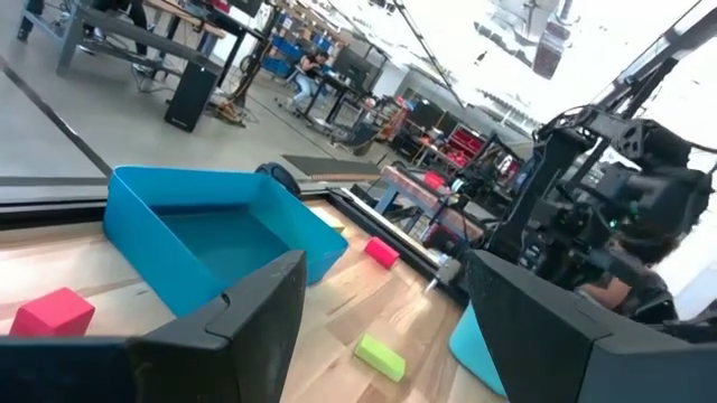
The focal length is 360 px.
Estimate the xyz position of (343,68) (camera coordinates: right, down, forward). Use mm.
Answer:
(-236, -1834, 4885)

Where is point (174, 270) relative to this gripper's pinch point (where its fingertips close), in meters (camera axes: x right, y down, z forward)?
(-0.176, 0.039, 0.211)

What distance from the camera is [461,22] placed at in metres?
4.23

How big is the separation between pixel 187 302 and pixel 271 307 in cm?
28.6

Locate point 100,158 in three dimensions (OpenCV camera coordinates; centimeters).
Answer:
(-154.7, -27.5, 213.2)

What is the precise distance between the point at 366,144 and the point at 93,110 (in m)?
3.23

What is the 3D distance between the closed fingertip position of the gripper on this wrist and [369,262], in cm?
57.5

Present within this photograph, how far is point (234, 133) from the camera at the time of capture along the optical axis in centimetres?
388.6

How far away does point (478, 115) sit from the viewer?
443.7cm

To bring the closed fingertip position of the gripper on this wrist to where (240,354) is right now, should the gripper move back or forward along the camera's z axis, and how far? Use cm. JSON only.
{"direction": "back", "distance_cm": 5.0}

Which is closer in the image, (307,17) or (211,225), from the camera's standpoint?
(211,225)

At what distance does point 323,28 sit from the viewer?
4.76m

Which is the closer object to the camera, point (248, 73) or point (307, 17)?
point (248, 73)

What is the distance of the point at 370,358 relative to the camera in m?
0.42

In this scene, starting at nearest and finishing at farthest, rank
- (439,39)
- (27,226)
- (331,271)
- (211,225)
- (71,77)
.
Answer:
(27,226), (211,225), (331,271), (71,77), (439,39)

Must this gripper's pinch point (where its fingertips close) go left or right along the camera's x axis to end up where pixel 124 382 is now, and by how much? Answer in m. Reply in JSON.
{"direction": "left", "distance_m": 0.033}

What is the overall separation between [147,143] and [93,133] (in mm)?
346

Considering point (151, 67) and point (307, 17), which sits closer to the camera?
point (151, 67)

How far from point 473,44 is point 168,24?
3.35 meters

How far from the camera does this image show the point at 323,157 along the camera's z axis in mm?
4621

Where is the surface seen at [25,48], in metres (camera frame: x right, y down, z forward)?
(-2.654, -1.235, 2.846)

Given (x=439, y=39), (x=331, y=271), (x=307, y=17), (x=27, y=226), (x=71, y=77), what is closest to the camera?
(x=27, y=226)

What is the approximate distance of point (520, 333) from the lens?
0.259 ft

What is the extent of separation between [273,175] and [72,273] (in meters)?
0.41

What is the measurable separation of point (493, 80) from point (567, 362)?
4.72 m

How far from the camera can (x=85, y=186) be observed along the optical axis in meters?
1.86

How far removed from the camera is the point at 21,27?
9.778ft
